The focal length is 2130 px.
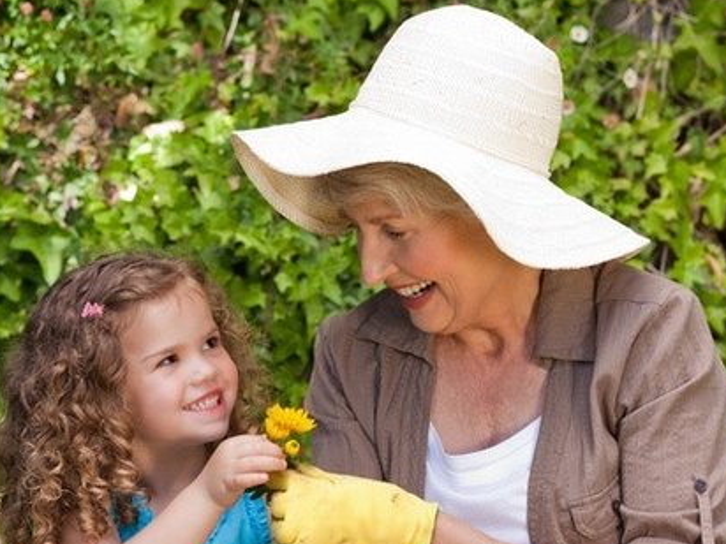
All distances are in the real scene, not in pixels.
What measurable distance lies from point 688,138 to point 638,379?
1.78 m

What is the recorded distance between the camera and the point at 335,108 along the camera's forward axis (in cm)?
436

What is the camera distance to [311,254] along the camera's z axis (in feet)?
13.9

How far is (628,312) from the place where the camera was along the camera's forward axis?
109 inches

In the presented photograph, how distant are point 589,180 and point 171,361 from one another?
1.60 meters

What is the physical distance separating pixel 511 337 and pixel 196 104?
5.60ft

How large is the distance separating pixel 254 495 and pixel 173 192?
152cm

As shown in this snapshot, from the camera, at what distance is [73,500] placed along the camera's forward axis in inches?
110

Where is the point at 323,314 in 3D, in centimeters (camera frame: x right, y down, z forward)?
(-8, 8, 421)

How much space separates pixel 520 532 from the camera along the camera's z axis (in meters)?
2.76

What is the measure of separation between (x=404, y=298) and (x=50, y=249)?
5.42ft

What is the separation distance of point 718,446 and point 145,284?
2.58 feet

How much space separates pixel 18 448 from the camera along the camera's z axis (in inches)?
115

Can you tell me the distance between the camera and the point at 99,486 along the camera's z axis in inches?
110

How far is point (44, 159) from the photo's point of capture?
14.6 ft

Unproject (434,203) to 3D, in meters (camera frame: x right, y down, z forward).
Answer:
(0.09, -0.09, 2.69)

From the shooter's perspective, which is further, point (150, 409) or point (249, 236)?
point (249, 236)

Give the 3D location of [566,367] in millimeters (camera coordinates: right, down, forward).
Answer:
(263, 124, 2788)

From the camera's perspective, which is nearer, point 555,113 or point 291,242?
point 555,113

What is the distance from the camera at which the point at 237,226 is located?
4207 mm

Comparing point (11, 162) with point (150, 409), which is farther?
point (11, 162)
